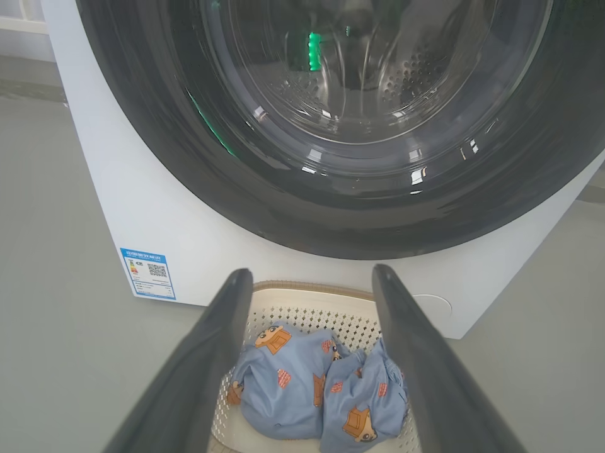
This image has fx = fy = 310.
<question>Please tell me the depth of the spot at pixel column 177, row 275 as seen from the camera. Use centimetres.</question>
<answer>49.5 cm</answer>
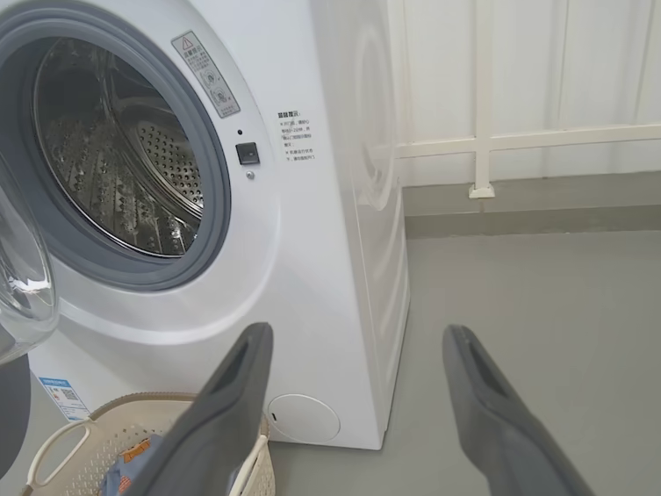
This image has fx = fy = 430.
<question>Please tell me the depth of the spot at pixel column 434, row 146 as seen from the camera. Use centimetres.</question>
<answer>130.3 cm</answer>
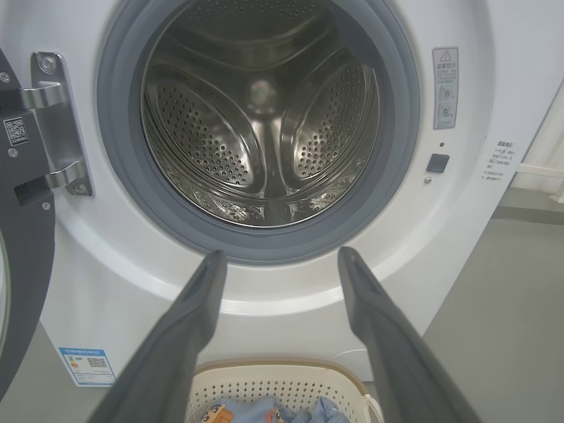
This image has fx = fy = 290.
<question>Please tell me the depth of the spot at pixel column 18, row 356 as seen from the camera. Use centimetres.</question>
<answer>26.2 cm</answer>
